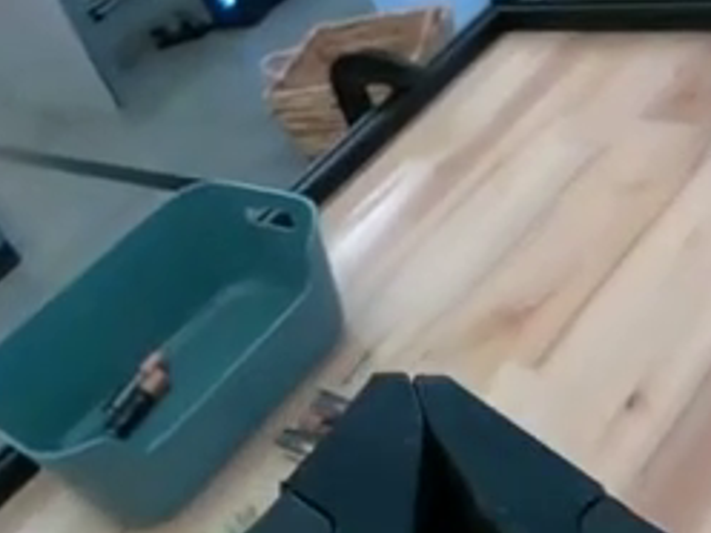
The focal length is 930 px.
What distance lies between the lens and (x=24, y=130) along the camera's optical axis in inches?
157.10

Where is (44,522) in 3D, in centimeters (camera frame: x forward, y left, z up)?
(52.2, 17.8, -14.6)

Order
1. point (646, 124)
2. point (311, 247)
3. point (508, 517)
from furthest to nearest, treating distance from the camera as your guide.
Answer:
point (646, 124)
point (311, 247)
point (508, 517)

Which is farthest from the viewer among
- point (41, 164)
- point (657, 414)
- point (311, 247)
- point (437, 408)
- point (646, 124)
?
point (41, 164)

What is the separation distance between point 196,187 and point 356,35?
2.10 metres

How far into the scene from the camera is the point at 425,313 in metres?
0.54

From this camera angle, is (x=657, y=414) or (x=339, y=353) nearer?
(x=657, y=414)

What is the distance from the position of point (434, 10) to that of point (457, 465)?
7.991ft

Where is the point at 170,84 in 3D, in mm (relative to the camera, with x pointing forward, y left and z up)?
(3685, 741, 725)

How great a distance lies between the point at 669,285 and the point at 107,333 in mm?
332

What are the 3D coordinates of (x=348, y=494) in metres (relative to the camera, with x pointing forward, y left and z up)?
(0.075, 0.001, -0.018)

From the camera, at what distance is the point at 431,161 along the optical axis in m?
0.67

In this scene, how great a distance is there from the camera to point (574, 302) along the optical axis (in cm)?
49.8

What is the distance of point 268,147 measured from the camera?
2864 millimetres

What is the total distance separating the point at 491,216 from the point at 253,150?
92.68 inches

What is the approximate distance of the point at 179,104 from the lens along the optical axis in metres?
3.47

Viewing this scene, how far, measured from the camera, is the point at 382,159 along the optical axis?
698 mm

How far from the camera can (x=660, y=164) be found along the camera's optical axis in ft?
1.84

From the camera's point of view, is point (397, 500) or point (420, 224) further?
point (420, 224)

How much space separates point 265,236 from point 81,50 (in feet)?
11.02

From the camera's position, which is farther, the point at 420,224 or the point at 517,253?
the point at 420,224

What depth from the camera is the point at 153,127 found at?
3394 mm

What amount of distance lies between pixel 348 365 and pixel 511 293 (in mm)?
100
